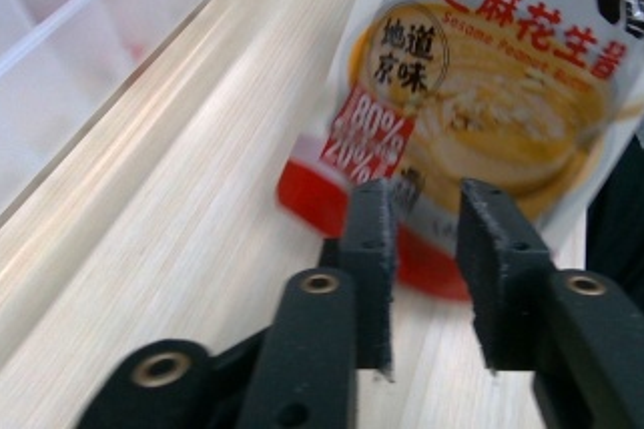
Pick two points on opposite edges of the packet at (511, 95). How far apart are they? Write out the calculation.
Actual size ≈ 9.7 cm
Opposite edges: (352, 16), (621, 150)
Apparent size = √((621 − 352)² + (150 − 16)²) = 301 px
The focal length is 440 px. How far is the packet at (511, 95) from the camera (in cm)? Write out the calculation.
Distance = focal length × actual size ÷ apparent size = 440 × 9.7 ÷ 301 = 14.2 cm
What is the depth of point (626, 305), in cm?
6.5
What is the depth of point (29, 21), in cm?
12.7
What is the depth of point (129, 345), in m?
0.134
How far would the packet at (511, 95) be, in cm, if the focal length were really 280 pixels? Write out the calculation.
Distance = focal length × actual size ÷ apparent size = 280 × 9.7 ÷ 301 = 9.0 cm
